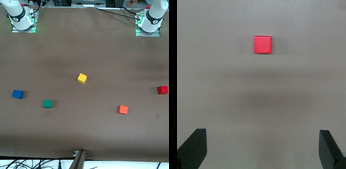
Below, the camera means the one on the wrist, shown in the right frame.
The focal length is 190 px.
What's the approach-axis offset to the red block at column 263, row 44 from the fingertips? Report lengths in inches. 16
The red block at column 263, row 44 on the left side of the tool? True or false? true
